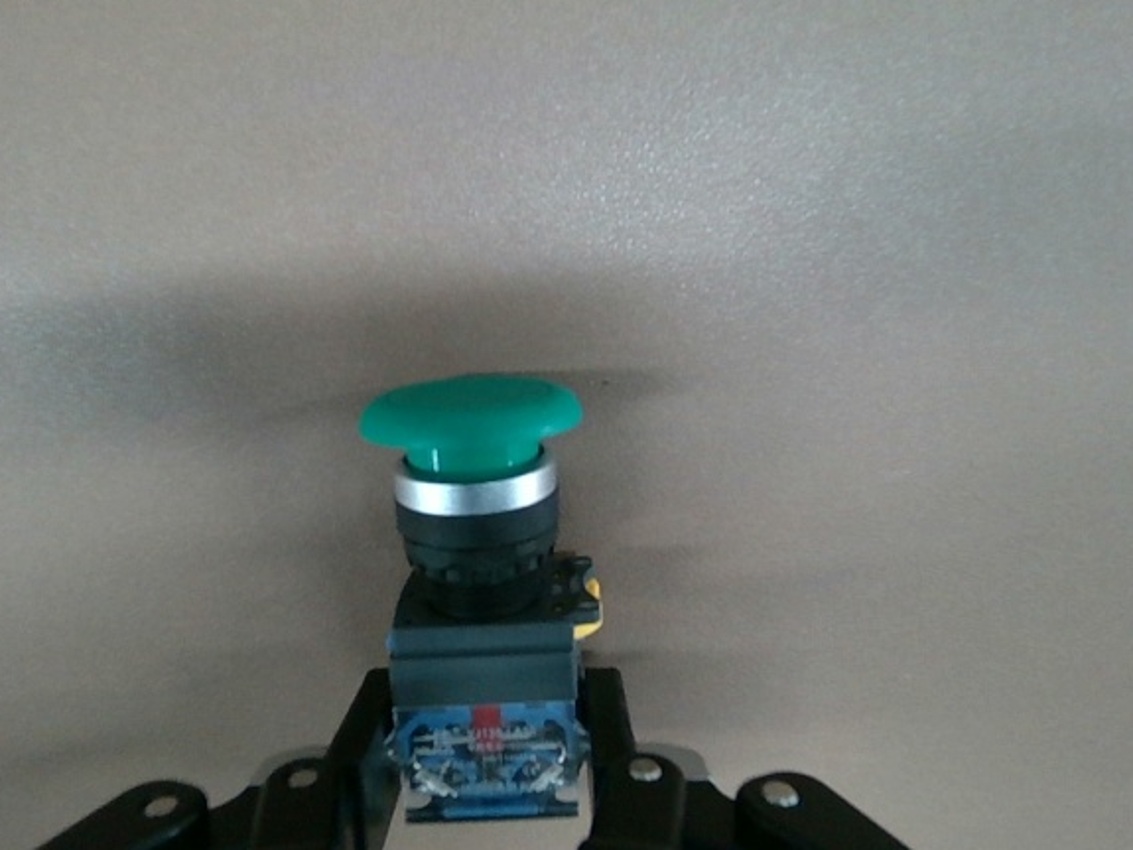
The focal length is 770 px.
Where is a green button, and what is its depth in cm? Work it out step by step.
Pixel: (462, 428)
Edges: (359, 427), (568, 427)
Size in the image = 568 - 359 = 209 px
Real size ~ 3.7 cm
Distance = focal length * real size / size in the image = 770 * 3.7 / 209 = 13.6 cm
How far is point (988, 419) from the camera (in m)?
0.151
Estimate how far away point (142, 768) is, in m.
0.167
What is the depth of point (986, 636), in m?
0.161
